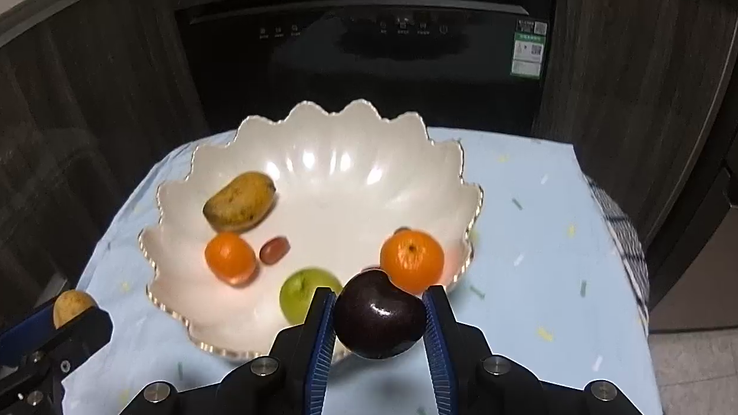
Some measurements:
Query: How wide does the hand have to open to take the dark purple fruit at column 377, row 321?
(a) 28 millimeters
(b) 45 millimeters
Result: (a)
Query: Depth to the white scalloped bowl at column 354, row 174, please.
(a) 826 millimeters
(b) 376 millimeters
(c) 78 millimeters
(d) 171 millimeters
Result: (b)
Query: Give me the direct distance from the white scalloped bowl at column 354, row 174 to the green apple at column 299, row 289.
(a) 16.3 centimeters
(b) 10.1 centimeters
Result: (a)
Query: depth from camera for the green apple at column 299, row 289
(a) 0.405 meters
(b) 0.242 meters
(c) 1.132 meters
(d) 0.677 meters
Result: (b)
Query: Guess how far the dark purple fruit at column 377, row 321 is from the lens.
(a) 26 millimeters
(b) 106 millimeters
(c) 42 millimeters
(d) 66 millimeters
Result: (b)
